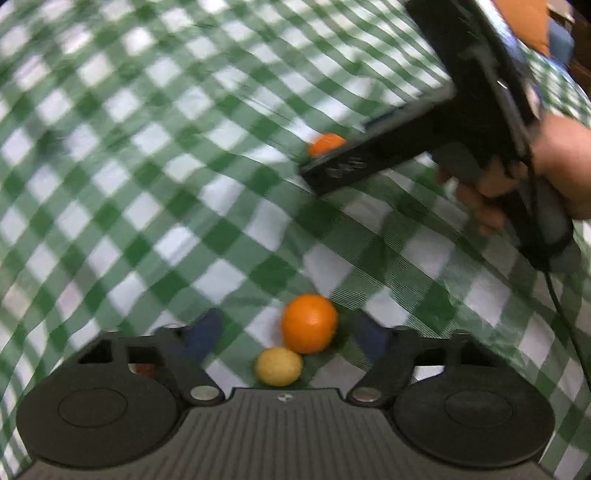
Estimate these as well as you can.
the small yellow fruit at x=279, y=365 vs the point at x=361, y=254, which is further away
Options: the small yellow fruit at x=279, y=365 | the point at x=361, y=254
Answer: the point at x=361, y=254
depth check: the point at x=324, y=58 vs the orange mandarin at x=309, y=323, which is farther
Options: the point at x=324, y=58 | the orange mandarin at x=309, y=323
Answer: the point at x=324, y=58
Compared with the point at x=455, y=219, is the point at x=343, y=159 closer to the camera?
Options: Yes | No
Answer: Yes
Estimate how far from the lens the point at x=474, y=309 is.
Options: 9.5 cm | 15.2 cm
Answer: 15.2 cm
